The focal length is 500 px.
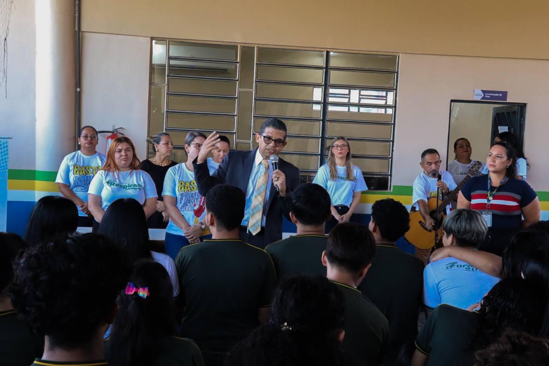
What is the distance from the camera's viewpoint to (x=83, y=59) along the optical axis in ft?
19.3

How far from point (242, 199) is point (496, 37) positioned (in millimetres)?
5300

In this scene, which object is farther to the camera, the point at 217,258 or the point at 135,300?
the point at 217,258

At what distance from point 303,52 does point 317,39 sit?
241mm

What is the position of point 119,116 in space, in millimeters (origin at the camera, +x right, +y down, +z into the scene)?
(-1844, -788, 5961)

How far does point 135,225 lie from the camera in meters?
2.47

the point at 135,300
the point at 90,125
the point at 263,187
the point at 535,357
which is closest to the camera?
the point at 535,357

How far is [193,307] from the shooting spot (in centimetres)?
232

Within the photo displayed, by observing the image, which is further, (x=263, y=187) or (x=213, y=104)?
(x=213, y=104)

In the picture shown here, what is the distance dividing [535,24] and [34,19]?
6.22m

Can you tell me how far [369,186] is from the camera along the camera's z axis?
652 cm

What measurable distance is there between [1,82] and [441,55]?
538 centimetres

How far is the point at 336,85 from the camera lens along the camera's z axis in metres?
6.48

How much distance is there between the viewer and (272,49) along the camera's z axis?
249 inches

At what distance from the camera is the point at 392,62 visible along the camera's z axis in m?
6.48

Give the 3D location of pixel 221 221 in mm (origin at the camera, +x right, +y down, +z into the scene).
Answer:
(-259, 190, 2461)

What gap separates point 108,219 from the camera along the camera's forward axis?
248 cm

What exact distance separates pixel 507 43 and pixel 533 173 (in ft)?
5.68

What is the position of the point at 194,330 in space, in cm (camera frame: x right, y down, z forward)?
(-37, 68, 230)

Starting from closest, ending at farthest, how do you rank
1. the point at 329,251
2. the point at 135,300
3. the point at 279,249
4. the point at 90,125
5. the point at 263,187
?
the point at 135,300 < the point at 329,251 < the point at 279,249 < the point at 263,187 < the point at 90,125

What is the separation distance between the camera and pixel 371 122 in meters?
6.53

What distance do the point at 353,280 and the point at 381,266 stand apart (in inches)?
20.6

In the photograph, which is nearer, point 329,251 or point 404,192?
point 329,251
